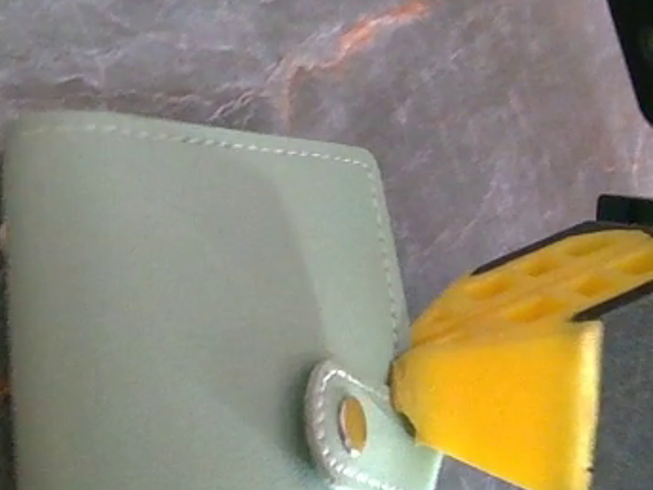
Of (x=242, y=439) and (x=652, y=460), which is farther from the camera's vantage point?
(x=652, y=460)

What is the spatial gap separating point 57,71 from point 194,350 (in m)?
0.05

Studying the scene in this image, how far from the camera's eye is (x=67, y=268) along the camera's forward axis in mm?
100

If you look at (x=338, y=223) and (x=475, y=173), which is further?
(x=475, y=173)

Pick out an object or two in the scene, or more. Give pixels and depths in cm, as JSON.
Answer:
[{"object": "card holder", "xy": [186, 416], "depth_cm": 10.7}]

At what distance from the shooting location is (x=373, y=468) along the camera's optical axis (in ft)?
0.43

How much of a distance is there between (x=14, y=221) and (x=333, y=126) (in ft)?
0.32

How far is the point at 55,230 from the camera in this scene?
101 millimetres

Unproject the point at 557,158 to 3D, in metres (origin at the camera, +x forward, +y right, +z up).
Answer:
(0.298, 0.092, 0.034)

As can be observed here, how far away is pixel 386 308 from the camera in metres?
0.15

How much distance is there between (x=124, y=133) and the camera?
0.361ft

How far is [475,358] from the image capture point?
0.442 feet

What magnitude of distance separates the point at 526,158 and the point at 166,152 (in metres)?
0.19

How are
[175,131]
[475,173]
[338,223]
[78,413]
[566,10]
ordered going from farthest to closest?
[566,10] > [475,173] > [338,223] > [175,131] > [78,413]

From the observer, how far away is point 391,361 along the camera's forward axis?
144 mm

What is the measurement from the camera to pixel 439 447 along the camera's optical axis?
5.54 inches

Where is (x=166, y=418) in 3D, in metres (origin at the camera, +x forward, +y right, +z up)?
(0.104, -0.022, -0.024)

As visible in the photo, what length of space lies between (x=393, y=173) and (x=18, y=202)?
0.12m
